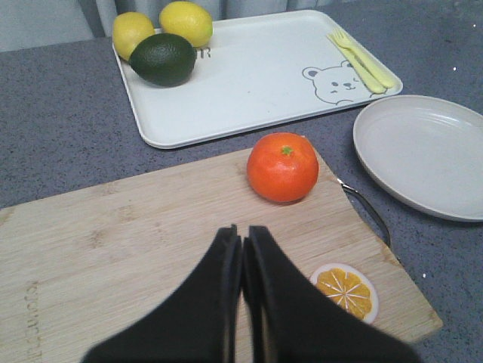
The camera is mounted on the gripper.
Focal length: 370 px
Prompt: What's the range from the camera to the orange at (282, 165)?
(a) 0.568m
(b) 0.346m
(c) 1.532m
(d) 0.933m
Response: (b)

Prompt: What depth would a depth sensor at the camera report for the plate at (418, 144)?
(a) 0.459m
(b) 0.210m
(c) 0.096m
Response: (a)

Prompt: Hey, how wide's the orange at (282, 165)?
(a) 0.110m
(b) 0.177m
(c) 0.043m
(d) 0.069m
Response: (d)

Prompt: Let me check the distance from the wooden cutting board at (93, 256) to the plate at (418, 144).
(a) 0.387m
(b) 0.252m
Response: (a)

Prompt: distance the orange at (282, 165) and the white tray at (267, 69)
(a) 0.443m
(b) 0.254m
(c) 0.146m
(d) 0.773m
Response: (b)

